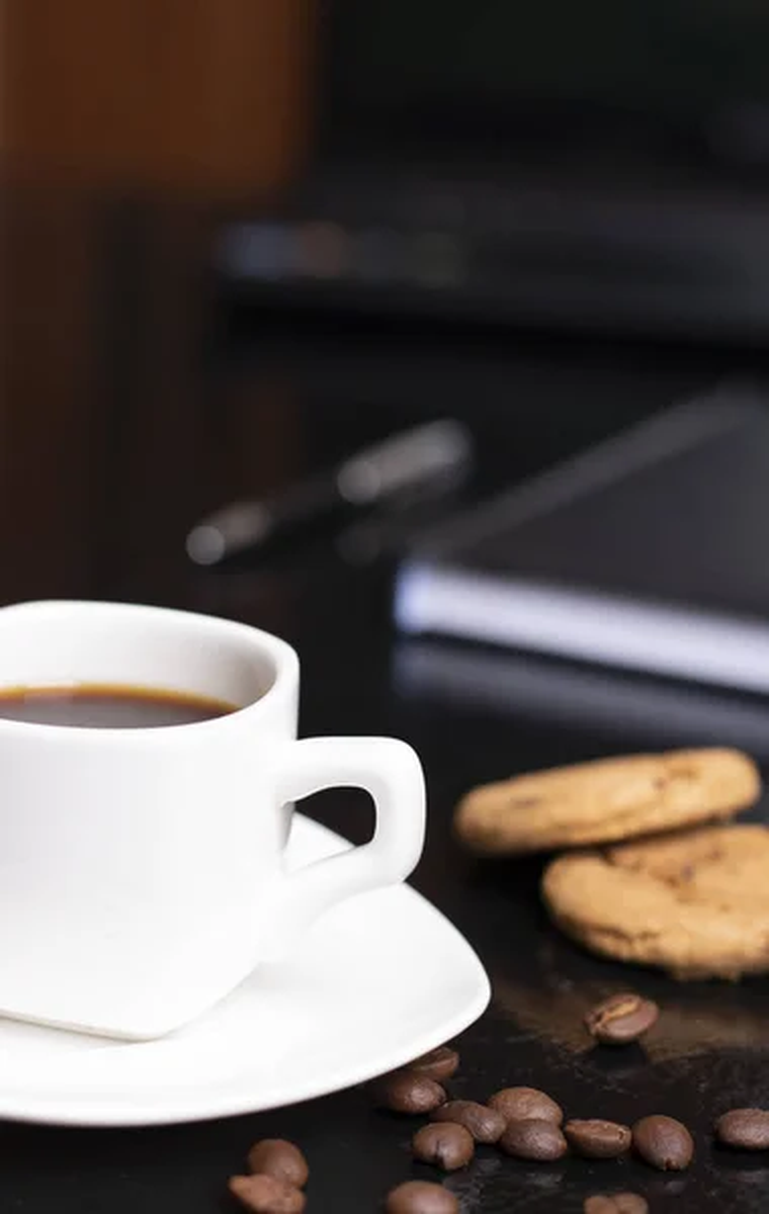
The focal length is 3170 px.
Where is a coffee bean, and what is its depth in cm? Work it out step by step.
Pixel: (421, 1198)
Edges: (387, 1198), (458, 1202)
Apparent size = sqrt((458 - 387)^2 + (1202 - 1198)^2) = 71 px
True size ≈ 1.1 cm
Depth = focal length * true size / apparent size = 3170 * 1.1 / 71 = 49.1 cm
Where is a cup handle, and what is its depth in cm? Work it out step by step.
Pixel: (389, 832)
Edges: (280, 954), (383, 739)
Apparent size = sqrt((383 - 280)^2 + (954 - 739)^2) = 238 px
True size ≈ 3.9 cm
Depth = focal length * true size / apparent size = 3170 * 3.9 / 238 = 51.9 cm
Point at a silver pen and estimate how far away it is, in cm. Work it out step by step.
Pixel: (338, 492)
Edges: (187, 551), (470, 442)
Apparent size = sqrt((470 - 187)^2 + (551 - 442)^2) = 303 px
True size ≈ 8.3 cm
Depth = focal length * true size / apparent size = 3170 * 8.3 / 303 = 86.8 cm
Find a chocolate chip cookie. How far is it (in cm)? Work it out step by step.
Pixel: (606, 802)
Edges: (456, 826), (759, 777)
Apparent size = sqrt((759 - 456)^2 + (826 - 777)^2) = 307 px
True size ≈ 5.7 cm
Depth = focal length * true size / apparent size = 3170 * 5.7 / 307 = 58.9 cm
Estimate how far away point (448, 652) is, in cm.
72.9
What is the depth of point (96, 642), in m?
0.550
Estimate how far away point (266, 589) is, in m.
0.772
